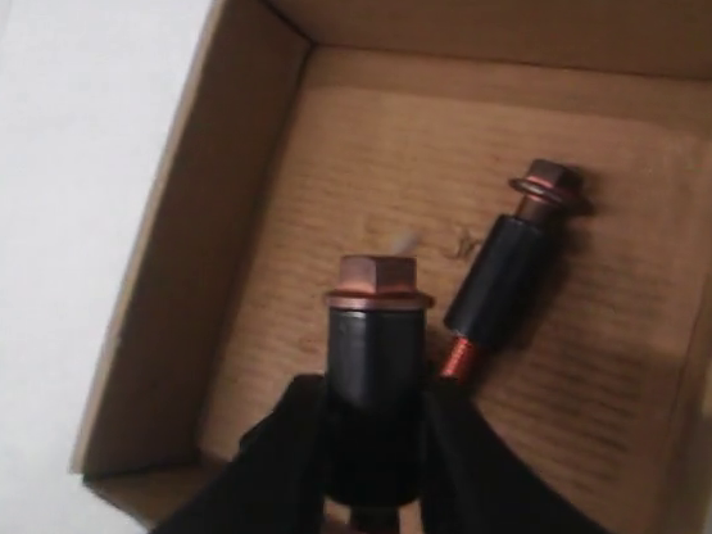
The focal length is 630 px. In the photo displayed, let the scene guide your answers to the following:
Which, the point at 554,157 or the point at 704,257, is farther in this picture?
the point at 554,157

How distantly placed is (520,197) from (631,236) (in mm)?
32

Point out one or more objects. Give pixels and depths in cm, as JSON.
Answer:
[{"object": "cardboard box", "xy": [182, 238], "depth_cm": 19.7}]

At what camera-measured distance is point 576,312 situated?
0.169 metres

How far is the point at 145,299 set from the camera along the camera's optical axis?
0.626ft

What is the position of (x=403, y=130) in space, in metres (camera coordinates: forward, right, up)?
(0.202, 0.015, 0.044)

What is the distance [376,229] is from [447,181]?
0.027m

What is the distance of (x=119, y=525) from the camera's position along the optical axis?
0.229m

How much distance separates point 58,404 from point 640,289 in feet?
0.704

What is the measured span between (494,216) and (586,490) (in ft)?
0.254

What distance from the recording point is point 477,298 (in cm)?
16.7

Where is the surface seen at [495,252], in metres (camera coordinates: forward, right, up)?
(0.167, 0.037, 0.004)

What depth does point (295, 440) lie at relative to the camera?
0.091m

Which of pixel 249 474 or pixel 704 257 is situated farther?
pixel 704 257

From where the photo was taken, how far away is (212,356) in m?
0.215

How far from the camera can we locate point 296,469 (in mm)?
84

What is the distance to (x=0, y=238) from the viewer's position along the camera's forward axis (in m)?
0.282

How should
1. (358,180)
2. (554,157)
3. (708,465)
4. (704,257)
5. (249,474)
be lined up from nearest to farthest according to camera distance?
(249,474) → (708,465) → (704,257) → (554,157) → (358,180)
